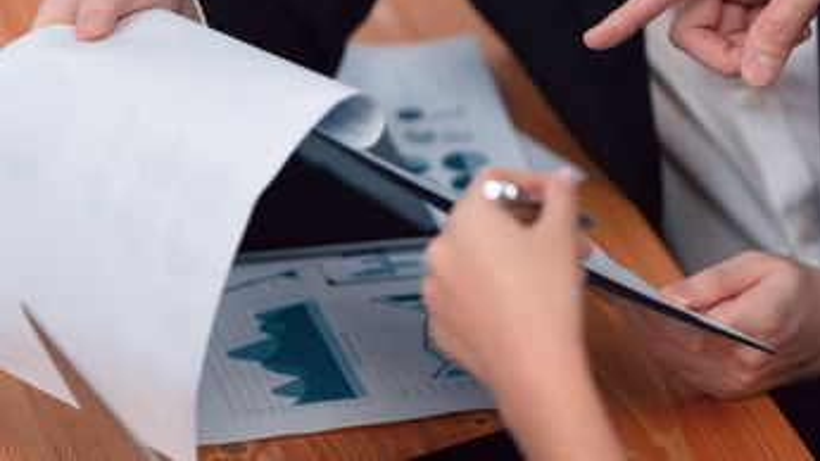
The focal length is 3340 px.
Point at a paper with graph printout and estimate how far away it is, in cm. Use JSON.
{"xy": [326, 348], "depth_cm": 175.0}
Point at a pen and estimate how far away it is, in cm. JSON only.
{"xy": [519, 203], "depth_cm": 152.6}
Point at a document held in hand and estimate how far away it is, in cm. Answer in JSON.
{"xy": [443, 196], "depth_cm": 158.3}
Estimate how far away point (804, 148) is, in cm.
200.7
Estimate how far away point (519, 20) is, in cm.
203.2
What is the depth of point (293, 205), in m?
1.90
